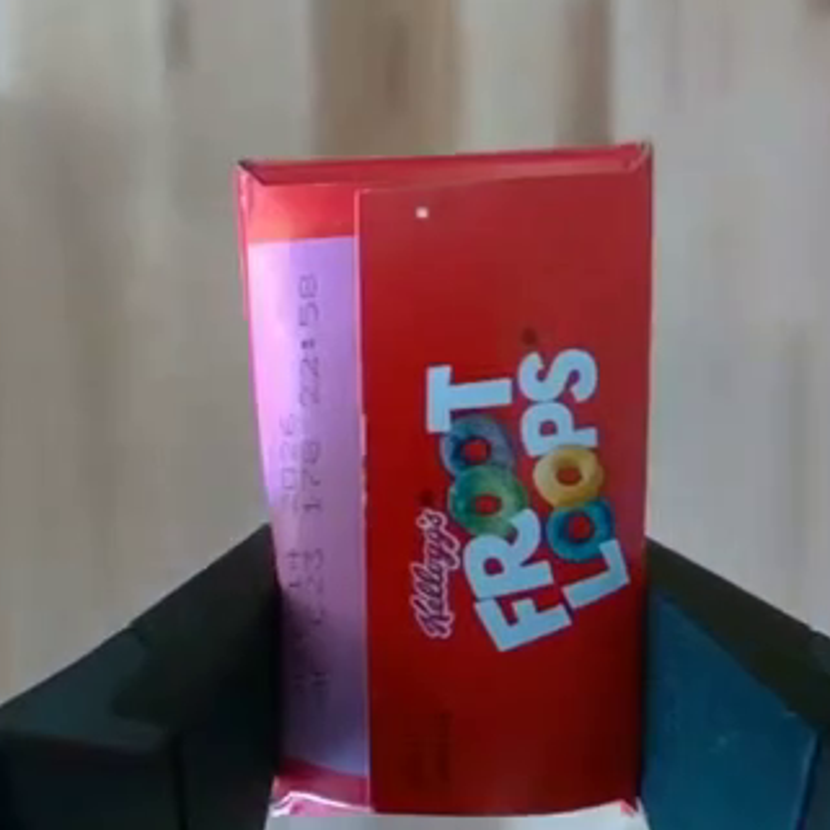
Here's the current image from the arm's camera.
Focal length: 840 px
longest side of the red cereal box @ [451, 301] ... 7 cm
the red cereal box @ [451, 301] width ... 4 cm
